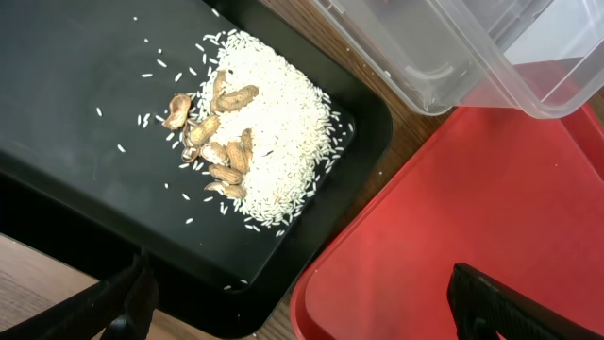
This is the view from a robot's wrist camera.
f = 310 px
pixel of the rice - 269,142
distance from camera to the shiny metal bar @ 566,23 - shiny metal bar not found
